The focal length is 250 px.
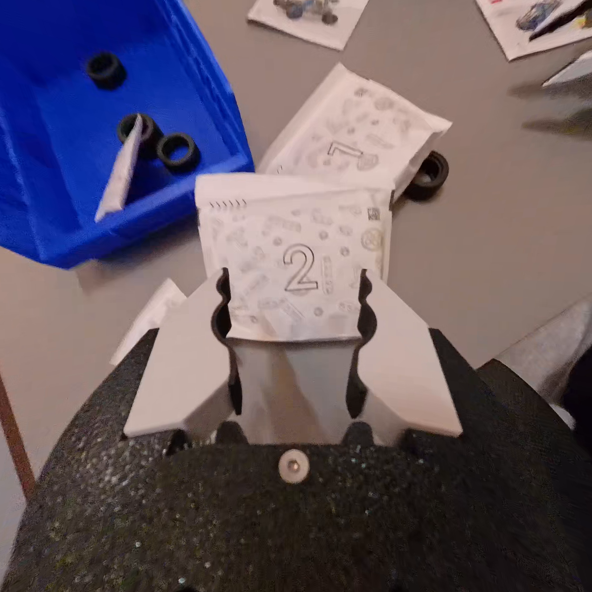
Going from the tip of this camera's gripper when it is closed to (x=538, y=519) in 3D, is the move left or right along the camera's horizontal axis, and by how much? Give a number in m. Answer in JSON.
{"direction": "right", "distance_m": 0.045}

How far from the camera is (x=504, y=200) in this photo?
254 millimetres

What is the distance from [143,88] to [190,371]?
15.59 inches

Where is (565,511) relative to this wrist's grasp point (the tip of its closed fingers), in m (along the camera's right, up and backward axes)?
(0.244, -0.209, -0.072)

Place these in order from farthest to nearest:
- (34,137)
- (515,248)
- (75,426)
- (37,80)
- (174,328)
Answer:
(37,80) > (34,137) > (515,248) > (174,328) > (75,426)

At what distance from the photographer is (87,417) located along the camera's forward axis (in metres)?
0.062

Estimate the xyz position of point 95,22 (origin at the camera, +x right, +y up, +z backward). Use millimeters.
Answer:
(-241, 328, -298)

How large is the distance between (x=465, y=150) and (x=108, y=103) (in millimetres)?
422

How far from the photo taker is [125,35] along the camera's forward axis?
0.315 m

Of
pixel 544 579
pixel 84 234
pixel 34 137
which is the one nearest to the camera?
pixel 544 579

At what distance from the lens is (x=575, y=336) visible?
0.273 metres

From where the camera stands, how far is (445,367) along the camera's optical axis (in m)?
0.076

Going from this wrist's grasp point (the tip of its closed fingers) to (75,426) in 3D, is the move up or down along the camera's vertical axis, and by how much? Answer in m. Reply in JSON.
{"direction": "down", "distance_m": 0.047}

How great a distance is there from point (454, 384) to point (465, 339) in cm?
19.4

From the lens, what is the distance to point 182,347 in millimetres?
83

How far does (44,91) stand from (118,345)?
34.5cm

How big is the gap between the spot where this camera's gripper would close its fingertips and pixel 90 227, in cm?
19.5

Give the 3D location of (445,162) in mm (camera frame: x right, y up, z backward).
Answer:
(146, 130, -242)

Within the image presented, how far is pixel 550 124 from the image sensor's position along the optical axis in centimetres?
26.7

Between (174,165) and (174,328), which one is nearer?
(174,328)

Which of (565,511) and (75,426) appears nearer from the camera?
(75,426)

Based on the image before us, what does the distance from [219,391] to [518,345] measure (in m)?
0.345

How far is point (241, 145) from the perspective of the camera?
21.8 cm

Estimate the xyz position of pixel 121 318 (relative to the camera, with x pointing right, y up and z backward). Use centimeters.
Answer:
(-17.7, -2.3, -25.2)

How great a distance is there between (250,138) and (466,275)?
0.275 metres

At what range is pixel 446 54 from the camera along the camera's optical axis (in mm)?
294

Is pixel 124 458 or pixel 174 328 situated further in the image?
pixel 174 328
